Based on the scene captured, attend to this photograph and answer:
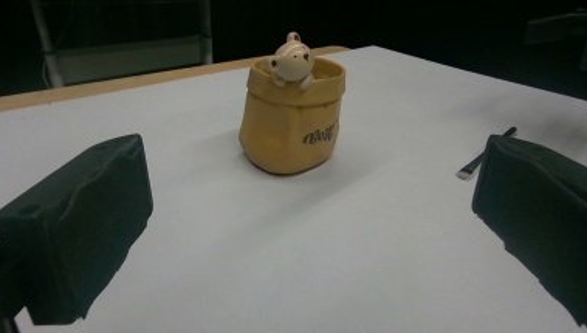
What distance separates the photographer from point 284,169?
0.267 metres

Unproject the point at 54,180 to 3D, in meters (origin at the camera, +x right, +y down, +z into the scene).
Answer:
(-0.045, 0.003, 0.062)

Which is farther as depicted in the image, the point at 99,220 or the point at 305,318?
the point at 305,318

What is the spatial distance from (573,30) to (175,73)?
0.497 metres

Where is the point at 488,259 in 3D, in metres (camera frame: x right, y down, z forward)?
(0.123, 0.059, 0.214)

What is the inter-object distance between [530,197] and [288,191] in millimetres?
195

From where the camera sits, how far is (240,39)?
2407 mm

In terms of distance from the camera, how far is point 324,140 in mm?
272

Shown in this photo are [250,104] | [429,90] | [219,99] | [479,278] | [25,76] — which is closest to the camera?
[479,278]

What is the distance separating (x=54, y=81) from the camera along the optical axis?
1415mm

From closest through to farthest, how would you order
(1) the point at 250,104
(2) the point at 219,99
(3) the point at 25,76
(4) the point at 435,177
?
(1) the point at 250,104 < (4) the point at 435,177 < (2) the point at 219,99 < (3) the point at 25,76

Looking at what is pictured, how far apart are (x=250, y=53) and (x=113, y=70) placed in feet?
3.712

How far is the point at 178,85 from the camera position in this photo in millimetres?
427

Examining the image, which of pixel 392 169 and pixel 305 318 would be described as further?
pixel 392 169

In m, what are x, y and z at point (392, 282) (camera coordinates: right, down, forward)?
(0.056, 0.066, 0.193)

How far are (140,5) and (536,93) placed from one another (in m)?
1.813

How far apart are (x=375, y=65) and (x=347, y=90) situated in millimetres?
156

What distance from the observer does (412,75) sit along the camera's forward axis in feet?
1.838

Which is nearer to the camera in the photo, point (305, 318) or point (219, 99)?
point (305, 318)

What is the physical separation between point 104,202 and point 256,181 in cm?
19.9

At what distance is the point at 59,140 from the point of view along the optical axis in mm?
292

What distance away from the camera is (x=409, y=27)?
1074 millimetres

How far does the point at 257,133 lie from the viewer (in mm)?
260
